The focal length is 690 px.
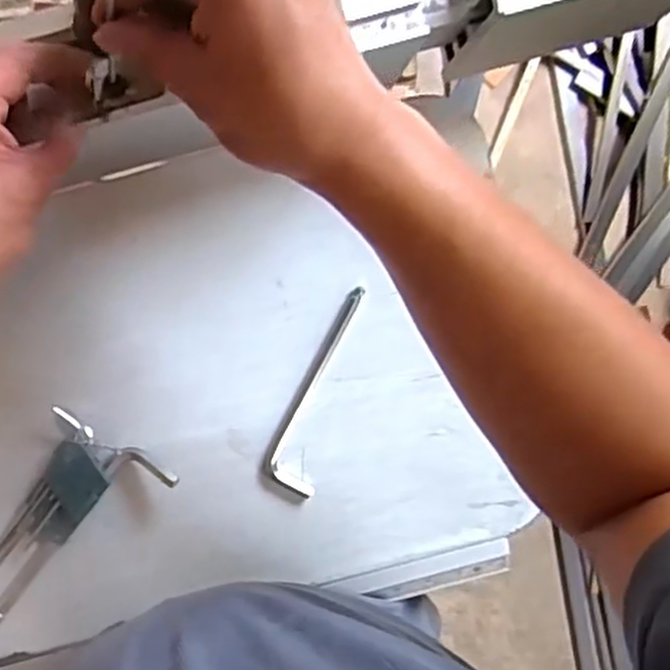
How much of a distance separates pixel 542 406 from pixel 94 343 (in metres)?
0.310

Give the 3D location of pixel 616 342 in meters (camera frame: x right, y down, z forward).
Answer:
(0.121, 0.007, 0.346)

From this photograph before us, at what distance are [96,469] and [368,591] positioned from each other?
23.4 centimetres

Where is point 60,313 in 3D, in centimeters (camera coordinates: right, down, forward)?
(-20.1, -1.7, 49.0)

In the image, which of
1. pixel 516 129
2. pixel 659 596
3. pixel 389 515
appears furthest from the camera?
pixel 516 129

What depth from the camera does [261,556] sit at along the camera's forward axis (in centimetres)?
52.2

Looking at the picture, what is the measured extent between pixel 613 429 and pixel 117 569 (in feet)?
1.127

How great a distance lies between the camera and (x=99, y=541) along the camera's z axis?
1.588ft

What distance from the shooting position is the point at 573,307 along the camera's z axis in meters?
0.346

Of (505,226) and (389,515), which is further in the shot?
(389,515)

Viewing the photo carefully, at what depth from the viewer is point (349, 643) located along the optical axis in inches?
13.09

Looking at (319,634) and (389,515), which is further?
(389,515)

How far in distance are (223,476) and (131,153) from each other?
0.244 meters

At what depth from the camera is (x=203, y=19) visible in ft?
1.020

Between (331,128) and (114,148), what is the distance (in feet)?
0.762

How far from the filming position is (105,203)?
0.503 metres

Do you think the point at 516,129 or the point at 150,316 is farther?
the point at 516,129

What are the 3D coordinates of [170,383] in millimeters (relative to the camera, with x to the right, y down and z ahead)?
(-127, 37, 518)

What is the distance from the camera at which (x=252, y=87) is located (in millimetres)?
318

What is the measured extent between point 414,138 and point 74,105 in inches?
8.10

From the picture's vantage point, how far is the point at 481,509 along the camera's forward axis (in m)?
0.560

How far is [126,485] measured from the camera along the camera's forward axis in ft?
1.622

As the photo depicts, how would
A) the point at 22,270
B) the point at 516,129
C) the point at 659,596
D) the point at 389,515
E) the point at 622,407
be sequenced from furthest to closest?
the point at 516,129 > the point at 389,515 > the point at 22,270 > the point at 622,407 > the point at 659,596
